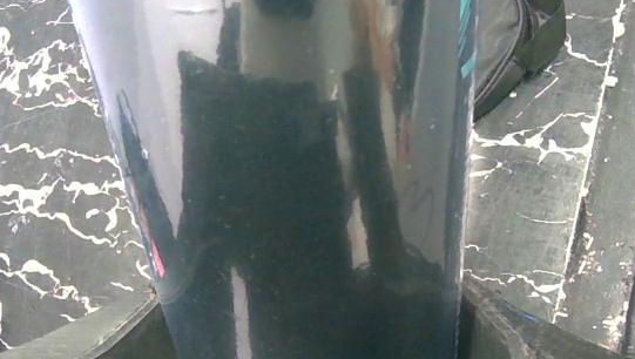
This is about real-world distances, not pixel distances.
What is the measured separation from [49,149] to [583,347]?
16.92 inches

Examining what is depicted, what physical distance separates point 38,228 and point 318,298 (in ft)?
1.277

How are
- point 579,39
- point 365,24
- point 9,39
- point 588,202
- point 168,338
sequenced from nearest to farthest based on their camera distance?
point 365,24
point 168,338
point 588,202
point 579,39
point 9,39

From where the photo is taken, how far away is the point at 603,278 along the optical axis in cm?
26.6

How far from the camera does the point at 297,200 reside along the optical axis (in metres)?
0.075

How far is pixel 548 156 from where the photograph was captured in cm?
28.5

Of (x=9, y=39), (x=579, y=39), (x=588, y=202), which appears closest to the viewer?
(x=588, y=202)

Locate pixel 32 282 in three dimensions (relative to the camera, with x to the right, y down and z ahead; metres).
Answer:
(-0.219, 0.079, 0.389)

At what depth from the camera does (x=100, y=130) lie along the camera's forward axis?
15.97 inches

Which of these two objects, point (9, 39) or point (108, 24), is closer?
point (108, 24)

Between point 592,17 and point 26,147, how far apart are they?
42.9 centimetres

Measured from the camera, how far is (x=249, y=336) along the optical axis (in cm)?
8.6

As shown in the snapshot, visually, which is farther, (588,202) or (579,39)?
(579,39)

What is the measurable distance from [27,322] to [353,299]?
15.13 inches

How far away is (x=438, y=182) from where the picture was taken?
0.083 meters

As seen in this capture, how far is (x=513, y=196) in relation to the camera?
0.938 feet

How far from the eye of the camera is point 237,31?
0.218 feet

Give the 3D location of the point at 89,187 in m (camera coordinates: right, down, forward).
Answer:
(-0.175, 0.006, 0.394)

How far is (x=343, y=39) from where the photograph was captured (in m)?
0.068

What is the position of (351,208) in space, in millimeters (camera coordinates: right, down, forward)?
(5, 4, 77)
